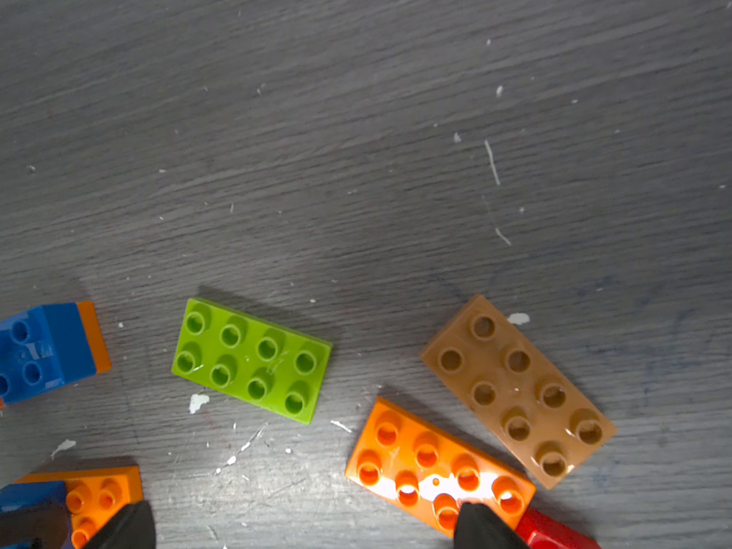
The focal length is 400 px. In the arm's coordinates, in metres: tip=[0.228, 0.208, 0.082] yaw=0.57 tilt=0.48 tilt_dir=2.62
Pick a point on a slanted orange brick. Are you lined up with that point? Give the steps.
Slanted orange brick: pixel (410, 463)
Spot straight below the gripper: (360, 419)
Gap right in the picture ≈ 0.020 m
Gap up in the picture ≈ -0.012 m
Picture right, in the arm's axes = (cos(yaw), sin(yaw)) = (cos(0.57), sin(0.57)) = (0.842, 0.540)
Picture up, in the arm's axes = (-sin(yaw), cos(yaw)) = (-0.540, 0.842)
Move = gap right × picture right + gap up × picture up = 0.020 × (0.842, 0.540) + (-0.012) × (-0.540, 0.842) = (0.023, 0.001) m
Target = tip + move = (0.228, 0.208) + (0.023, 0.001) = (0.251, 0.209) m
Length of the move = √(0.023² + 0.001²) = 0.023 m
Lined up (within 0.02 m)? 0.023 ≥ 0.02, so no
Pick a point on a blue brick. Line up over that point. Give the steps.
Blue brick: pixel (37, 346)
Spot straight below the gripper: (360, 419)
Gap right in the picture ≈ -0.126 m
Gap up in the picture ≈ 0.027 m
Picture right, in the arm's axes = (cos(yaw), sin(yaw)) = (cos(0.57), sin(0.57)) = (0.842, 0.540)
Picture up, in the arm's axes = (-sin(yaw), cos(yaw)) = (-0.540, 0.842)
Move = gap right × picture right + gap up × picture up = -0.126 × (0.842, 0.540) + 0.027 × (-0.540, 0.842) = (-0.121, -0.045) m
Target = tip + move = (0.228, 0.208) + (-0.121, -0.045) = (0.107, 0.163) m
Length of the move = √((-0.121)² + (-0.045)²) = 0.129 m
Lined up to begin with (within 0.02 m)? 0.129 ≥ 0.02, so no
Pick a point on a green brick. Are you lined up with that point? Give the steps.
Green brick: pixel (243, 356)
Spot straight below the gripper: (360, 419)
Gap right in the picture ≈ -0.046 m
Gap up in the picture ≈ 0.024 m
Picture right, in the arm's axes = (cos(yaw), sin(yaw)) = (cos(0.57), sin(0.57)) = (0.842, 0.540)
Picture up, in the arm's axes = (-sin(yaw), cos(yaw)) = (-0.540, 0.842)
Move = gap right × picture right + gap up × picture up = -0.046 × (0.842, 0.540) + 0.024 × (-0.540, 0.842) = (-0.052, -0.005) m
Target = tip + move = (0.228, 0.208) + (-0.052, -0.005) = (0.176, 0.203) m
Length of the move = √((-0.052)² + (-0.005)²) = 0.052 m
Lined up (within 0.02 m)? 0.052 ≥ 0.02, so no
